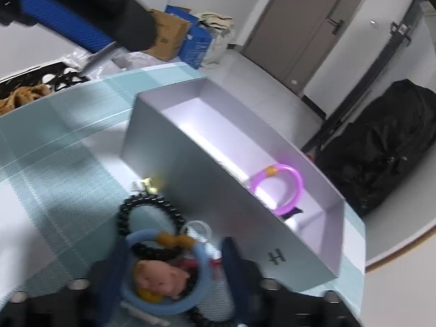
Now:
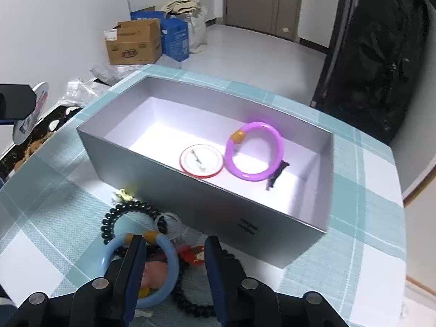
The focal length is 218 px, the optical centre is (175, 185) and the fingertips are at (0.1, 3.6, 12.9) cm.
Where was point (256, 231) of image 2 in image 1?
[282, 262]
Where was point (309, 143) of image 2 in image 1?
[320, 200]
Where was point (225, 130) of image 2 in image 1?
[254, 160]
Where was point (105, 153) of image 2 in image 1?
[152, 129]
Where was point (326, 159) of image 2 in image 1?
[334, 218]
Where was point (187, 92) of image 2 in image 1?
[234, 109]
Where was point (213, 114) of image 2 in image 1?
[250, 140]
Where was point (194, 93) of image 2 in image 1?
[240, 113]
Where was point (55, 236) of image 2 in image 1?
[53, 203]
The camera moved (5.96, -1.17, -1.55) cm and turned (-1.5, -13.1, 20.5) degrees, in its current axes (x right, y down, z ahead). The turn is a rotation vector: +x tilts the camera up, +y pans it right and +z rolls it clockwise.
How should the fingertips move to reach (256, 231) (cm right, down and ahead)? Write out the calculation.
Same point in image 1: (282, 262)
Lens distortion: too large to triangulate
Depth: about 12.1 cm
Right of the camera: about 4.8 cm
Down from the camera: about 2.7 cm
Offset = (right, down, depth) - fingertips = (4.8, 2.7, 12.1) - (0.1, 3.6, 12.9) = (4.7, -0.9, -0.8) cm
Between the fingers? maybe
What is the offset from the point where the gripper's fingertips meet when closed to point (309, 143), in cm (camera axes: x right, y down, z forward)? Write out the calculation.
Same point in image 1: (320, 200)
Lens distortion: too large to triangulate
Depth: about 15.5 cm
Right of the camera: about 11.2 cm
Down from the camera: about -3.5 cm
Offset = (right, down, depth) - fingertips = (11.2, -3.5, 15.5) - (0.1, 3.6, 12.9) = (11.1, -7.1, 2.6) cm
Between the fingers? no
